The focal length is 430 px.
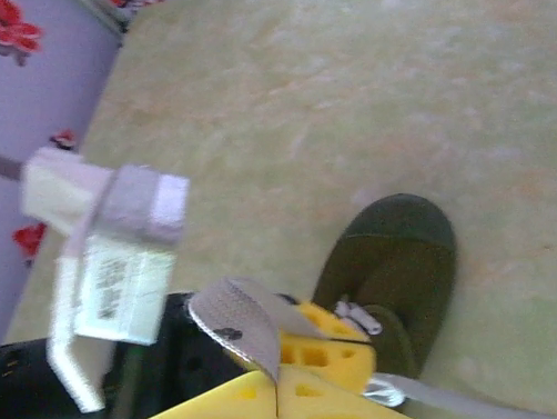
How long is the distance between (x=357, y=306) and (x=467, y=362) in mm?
90

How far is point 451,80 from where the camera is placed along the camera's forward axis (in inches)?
15.45

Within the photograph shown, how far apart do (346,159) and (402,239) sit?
122 millimetres

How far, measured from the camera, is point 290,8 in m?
0.536

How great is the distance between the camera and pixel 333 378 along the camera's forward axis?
0.527ft

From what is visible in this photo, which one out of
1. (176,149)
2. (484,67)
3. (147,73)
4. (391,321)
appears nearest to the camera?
(391,321)

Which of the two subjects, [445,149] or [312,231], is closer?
[445,149]

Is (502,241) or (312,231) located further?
(312,231)

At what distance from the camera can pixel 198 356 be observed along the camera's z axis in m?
0.158

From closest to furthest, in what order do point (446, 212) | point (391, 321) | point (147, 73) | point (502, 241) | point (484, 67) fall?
1. point (391, 321)
2. point (502, 241)
3. point (446, 212)
4. point (484, 67)
5. point (147, 73)

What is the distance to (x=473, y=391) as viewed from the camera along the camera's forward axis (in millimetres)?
299

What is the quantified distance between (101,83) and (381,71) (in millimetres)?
551

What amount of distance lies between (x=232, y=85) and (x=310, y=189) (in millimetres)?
197

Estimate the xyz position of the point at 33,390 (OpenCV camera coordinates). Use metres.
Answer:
(-0.091, 0.067, 0.155)

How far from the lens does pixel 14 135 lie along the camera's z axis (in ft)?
2.184

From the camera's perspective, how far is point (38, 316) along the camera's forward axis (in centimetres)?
57.9

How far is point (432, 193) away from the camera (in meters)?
0.364

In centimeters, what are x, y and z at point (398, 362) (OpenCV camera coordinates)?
(8.0, 10.3, 28.7)

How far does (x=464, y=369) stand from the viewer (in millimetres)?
307

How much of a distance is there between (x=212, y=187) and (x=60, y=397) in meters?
0.356

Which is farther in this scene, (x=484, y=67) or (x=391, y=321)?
(x=484, y=67)

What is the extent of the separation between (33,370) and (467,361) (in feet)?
0.906

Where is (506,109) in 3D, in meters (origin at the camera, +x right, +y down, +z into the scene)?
(0.187, -0.082, 0.358)
